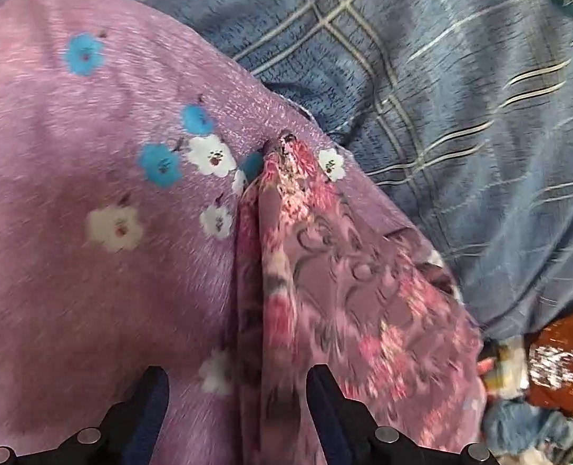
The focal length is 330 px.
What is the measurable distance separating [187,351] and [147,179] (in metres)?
0.069

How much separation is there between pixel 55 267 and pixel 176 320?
0.049m

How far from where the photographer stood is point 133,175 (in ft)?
0.378

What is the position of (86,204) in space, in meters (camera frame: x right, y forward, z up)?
(-0.069, 0.098, 0.012)

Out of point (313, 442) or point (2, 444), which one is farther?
point (313, 442)

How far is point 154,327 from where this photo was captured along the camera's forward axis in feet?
0.344

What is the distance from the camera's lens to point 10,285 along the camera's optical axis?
0.235 ft

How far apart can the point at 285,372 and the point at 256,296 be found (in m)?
0.033

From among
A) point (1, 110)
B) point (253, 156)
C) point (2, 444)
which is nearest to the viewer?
point (2, 444)

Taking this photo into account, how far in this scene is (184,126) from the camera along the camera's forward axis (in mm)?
136

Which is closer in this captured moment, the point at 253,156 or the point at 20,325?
the point at 20,325

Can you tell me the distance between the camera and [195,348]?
11.4 centimetres

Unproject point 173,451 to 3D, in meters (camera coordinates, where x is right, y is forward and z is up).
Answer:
(-0.038, 0.092, -0.078)

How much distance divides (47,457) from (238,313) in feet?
0.298

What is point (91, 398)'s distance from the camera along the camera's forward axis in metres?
0.080

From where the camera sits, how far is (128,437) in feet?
0.205

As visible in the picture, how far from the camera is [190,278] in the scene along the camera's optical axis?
12.1 cm

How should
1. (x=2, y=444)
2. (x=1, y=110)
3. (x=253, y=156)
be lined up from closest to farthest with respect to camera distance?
(x=2, y=444) → (x=1, y=110) → (x=253, y=156)

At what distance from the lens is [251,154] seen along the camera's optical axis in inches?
6.30

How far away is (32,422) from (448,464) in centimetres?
12.5

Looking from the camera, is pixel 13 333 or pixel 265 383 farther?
pixel 265 383

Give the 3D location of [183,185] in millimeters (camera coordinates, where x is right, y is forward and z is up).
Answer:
(-42, 131, 21)

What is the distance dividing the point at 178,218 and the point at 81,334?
5.9 centimetres
